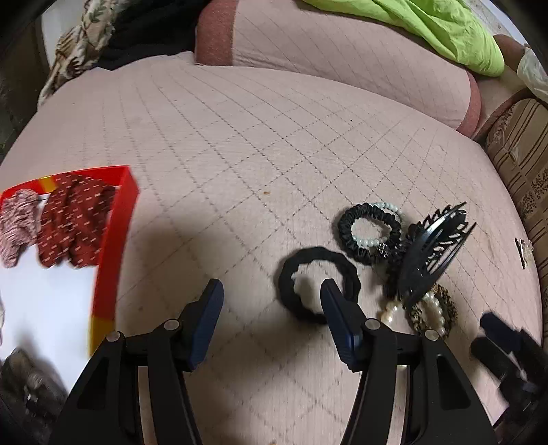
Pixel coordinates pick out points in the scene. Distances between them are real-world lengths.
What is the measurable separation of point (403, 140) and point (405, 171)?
3.04 inches

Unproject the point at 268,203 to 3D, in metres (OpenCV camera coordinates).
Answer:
(-0.003, -0.020, 0.164)

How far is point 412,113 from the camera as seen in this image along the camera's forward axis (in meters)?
0.32

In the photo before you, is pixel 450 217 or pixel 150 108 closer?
pixel 450 217

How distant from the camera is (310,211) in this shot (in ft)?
0.55

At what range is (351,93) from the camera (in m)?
0.30

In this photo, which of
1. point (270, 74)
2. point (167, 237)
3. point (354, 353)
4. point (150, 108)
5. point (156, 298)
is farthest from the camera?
point (270, 74)

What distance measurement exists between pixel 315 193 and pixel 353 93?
0.27 m

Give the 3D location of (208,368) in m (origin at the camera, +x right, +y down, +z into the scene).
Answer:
(-0.039, 0.084, 0.103)

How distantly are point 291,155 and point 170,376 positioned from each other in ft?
0.64

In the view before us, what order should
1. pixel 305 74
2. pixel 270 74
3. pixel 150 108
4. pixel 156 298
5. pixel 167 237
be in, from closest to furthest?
pixel 156 298 → pixel 167 237 → pixel 150 108 → pixel 270 74 → pixel 305 74

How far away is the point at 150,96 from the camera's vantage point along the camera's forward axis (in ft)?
0.77

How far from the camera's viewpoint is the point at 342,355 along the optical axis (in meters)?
0.07

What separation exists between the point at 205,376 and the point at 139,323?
5.4 cm

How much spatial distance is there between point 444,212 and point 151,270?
0.760 feet

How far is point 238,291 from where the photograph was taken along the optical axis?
0.13 meters

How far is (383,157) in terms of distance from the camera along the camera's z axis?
218 millimetres

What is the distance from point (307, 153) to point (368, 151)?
0.08 meters

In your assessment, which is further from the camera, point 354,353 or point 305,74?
point 305,74

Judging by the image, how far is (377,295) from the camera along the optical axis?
5.52 inches

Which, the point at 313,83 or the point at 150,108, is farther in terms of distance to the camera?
the point at 313,83

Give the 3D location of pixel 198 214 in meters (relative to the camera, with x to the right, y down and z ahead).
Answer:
(-0.056, -0.011, 0.152)

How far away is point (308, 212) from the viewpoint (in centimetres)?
16.5
